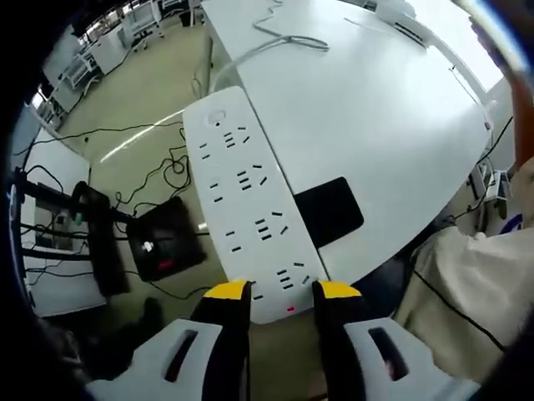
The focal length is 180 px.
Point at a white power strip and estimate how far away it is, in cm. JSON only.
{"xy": [260, 237], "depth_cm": 12.9}
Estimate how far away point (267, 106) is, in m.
0.175
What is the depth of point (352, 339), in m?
0.045
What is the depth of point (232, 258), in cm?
12.6
